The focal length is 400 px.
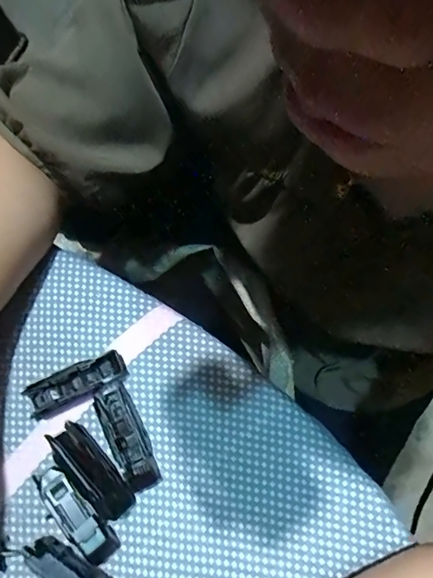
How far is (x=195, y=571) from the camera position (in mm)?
244

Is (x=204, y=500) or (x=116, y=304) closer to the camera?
(x=204, y=500)

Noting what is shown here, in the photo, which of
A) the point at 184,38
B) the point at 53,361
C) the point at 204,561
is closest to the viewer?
the point at 184,38

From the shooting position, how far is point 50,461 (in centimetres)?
26.4

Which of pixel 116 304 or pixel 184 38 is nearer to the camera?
pixel 184 38

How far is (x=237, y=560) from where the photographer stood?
0.804 feet

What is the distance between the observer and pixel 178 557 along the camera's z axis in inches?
9.71

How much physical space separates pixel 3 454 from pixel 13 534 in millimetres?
49

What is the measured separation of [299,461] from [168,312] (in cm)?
13.2

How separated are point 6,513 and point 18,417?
0.059m

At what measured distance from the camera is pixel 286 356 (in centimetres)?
45.0

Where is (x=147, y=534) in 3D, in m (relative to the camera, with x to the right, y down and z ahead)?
(-0.043, 0.154, 0.251)

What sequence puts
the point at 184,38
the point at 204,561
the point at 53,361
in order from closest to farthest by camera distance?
the point at 184,38, the point at 204,561, the point at 53,361

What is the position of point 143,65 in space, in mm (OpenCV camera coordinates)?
(-45, -138, 246)

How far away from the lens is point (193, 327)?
283 millimetres

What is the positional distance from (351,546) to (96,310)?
0.225 meters

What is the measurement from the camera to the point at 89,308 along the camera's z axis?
0.287 meters

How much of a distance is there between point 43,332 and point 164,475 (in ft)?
0.424

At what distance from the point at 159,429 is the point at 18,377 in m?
0.105

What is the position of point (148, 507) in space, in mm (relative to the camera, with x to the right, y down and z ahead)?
(-43, 139, 254)

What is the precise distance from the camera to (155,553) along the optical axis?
0.812 feet

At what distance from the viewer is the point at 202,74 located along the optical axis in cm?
22.9
